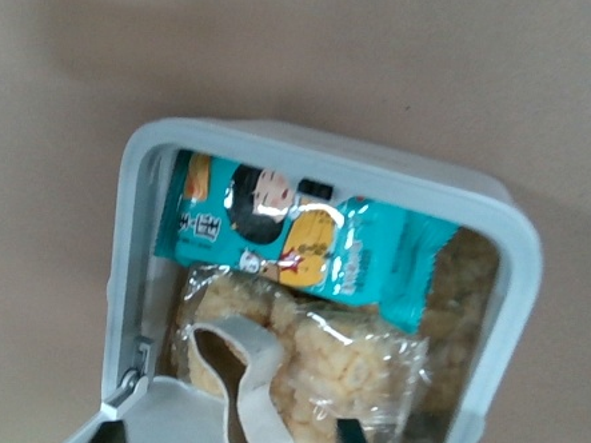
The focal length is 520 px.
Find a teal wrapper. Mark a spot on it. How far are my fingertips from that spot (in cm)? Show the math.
Where the fingertips would meet: pixel (230, 441), depth ~ 16.4 cm
Teal wrapper: pixel (348, 250), depth ~ 18.7 cm
Ahead = object depth - fingertip depth = 18.7 - 16.4 = 2.3 cm
Right of the fingertips ~ 4.1 cm
Down from the fingertips ~ -6.1 cm
Straight-line distance = sqrt(ahead**2 + right**2 + down**2) = sqrt(2.3**2 + 4.1**2 + (-6.1)**2) = 7.7 cm
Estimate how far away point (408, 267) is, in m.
0.187
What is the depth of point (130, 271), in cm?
21.3
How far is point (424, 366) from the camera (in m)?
0.199
